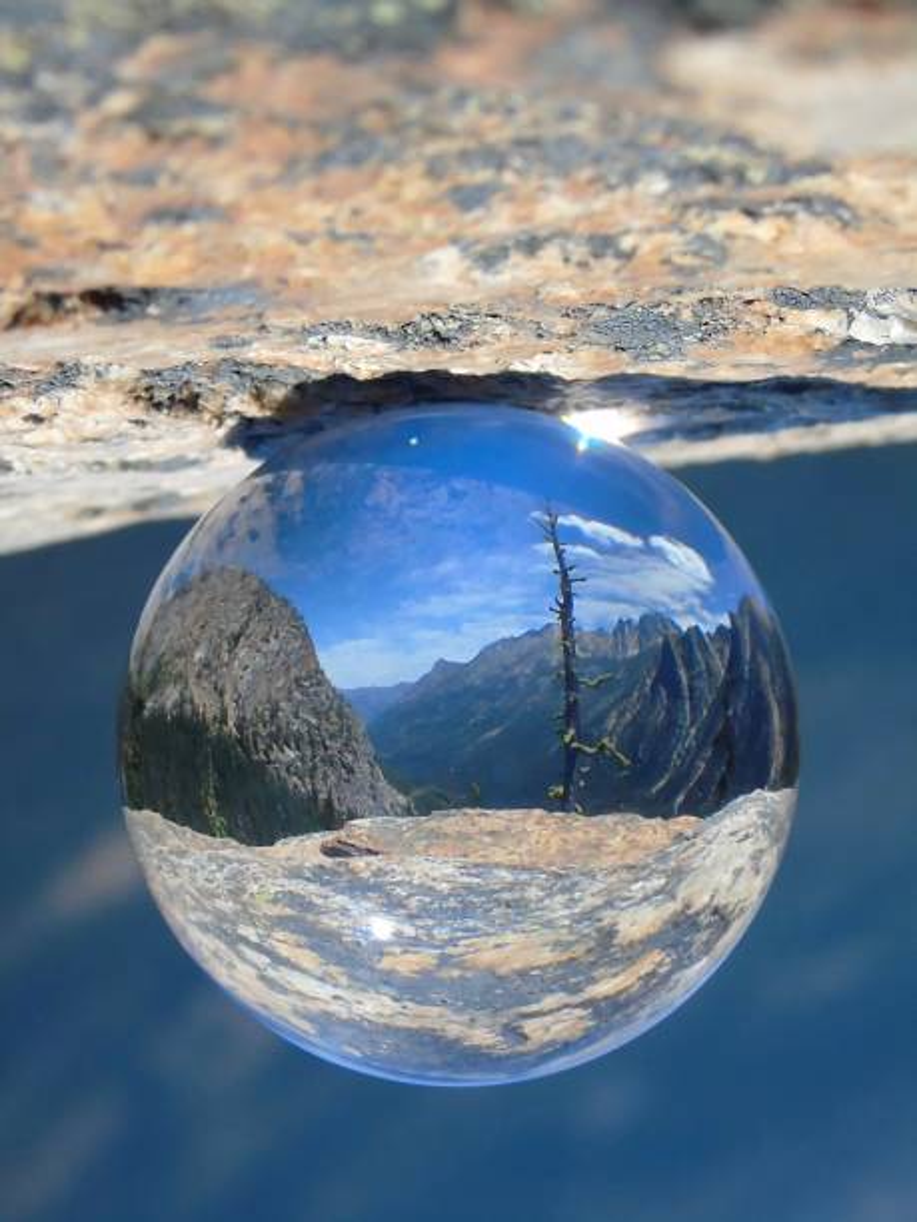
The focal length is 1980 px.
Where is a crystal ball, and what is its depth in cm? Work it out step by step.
Location: (456, 745)
Endpoints: (306, 440), (606, 1051)
Size in the image = √((606 - 306)² + (1051 - 440)²) = 681 px
Physical size ≈ 8.0 cm
Depth = focal length × physical size / size in the image = 1980 × 8.0 / 681 = 23.3 cm
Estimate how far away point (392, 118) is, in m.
0.180
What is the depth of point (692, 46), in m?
0.170
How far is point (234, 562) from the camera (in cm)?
23.6
